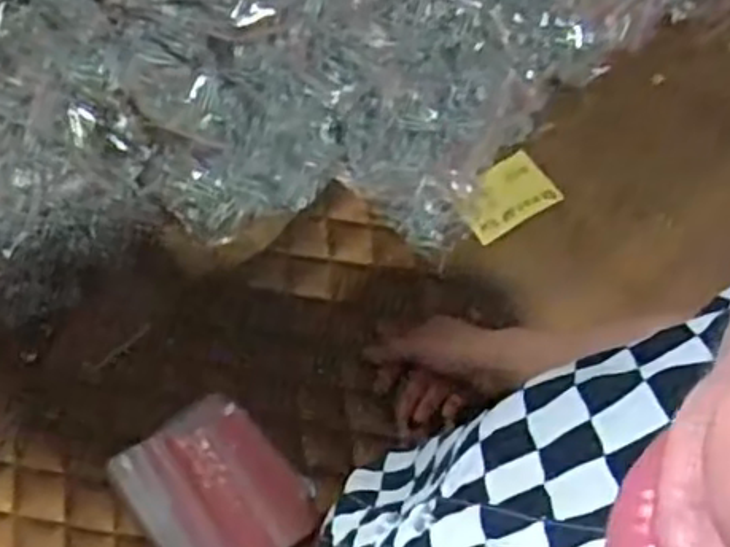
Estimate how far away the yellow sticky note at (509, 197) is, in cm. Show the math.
Edge pixels: (468, 226), (549, 178)
Physical span ≈ 9.1 cm
Apparent span = √((549 − 468)² + (226 − 178)²) = 94 px
Focal length ≈ 920 px
Distance from the camera = focal length × physical span / apparent span = 920 × 9.1 / 94 = 89.1 cm
